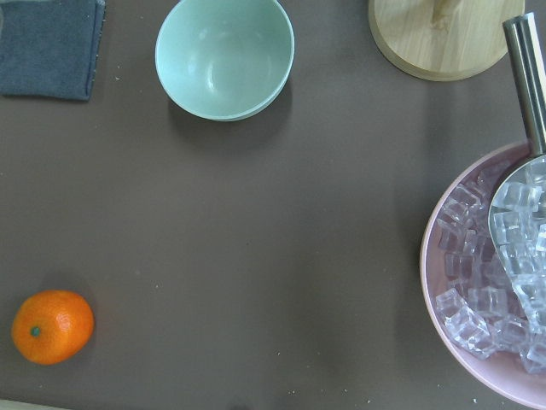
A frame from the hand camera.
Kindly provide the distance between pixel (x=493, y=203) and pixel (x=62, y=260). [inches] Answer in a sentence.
Measured point to point, pixel (x=493, y=203) and pixel (x=62, y=260) are 16.9 inches apart.

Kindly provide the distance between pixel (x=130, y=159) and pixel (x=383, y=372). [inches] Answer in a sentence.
Measured point to point, pixel (x=130, y=159) and pixel (x=383, y=372) are 13.6 inches apart.

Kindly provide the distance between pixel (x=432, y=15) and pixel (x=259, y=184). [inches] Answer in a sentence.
Measured point to point, pixel (x=432, y=15) and pixel (x=259, y=184) are 9.5 inches apart.

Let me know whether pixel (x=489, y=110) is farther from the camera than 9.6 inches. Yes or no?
yes

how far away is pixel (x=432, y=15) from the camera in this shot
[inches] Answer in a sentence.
The camera sees pixel (x=432, y=15) at a depth of 15.5 inches.

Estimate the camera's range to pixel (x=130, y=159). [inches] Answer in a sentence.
The image puts pixel (x=130, y=159) at a depth of 17.2 inches.

